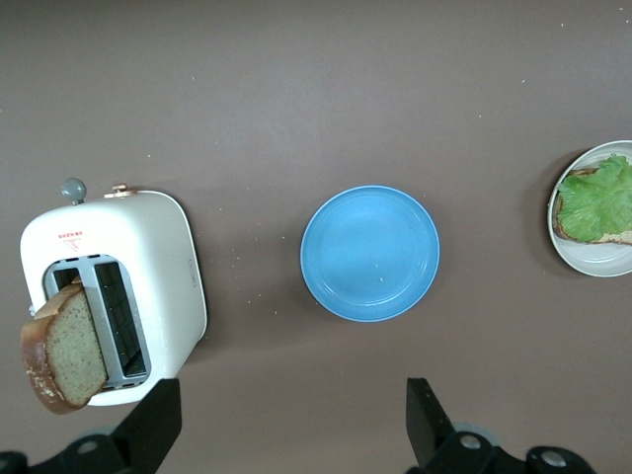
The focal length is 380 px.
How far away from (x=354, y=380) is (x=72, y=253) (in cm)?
42.7

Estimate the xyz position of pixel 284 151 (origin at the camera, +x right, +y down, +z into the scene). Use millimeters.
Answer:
(-48, -124, 530)

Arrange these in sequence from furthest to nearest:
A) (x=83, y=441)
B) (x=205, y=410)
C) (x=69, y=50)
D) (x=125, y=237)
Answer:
(x=205, y=410)
(x=69, y=50)
(x=125, y=237)
(x=83, y=441)

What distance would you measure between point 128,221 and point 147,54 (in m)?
0.25

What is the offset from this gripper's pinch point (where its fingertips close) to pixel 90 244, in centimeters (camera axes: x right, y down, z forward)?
(-21.9, -5.9, 21.7)

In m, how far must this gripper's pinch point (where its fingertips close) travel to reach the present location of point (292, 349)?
0.43

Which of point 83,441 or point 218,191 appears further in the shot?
point 218,191

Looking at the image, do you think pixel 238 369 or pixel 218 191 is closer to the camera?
pixel 218 191

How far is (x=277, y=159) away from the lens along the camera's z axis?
20.95 inches

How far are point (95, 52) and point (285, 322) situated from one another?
1.470ft

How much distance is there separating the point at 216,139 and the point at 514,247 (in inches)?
18.19

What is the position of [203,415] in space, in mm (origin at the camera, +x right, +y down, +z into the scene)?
(-182, 275, 599)

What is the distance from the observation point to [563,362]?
0.61 meters

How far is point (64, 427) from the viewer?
1.949 feet

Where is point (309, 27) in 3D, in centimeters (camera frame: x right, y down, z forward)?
(-1.3, -28.2, 50.2)

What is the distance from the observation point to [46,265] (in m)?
0.38

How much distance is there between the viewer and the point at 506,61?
1.714 feet

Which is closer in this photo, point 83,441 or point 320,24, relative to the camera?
point 83,441

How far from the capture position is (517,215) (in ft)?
1.85

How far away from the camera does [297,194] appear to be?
54.2 cm

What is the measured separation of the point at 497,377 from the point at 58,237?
0.64 m

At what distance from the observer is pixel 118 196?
48.1 cm

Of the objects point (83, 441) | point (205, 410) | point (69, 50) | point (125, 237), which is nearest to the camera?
point (83, 441)

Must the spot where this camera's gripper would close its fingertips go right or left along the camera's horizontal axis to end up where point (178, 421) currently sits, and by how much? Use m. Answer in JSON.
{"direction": "left", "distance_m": 0.044}

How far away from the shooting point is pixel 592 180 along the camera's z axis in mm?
524

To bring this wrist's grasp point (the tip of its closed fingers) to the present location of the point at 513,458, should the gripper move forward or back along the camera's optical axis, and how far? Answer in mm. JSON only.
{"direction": "back", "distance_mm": 59}

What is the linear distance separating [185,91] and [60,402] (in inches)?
15.25
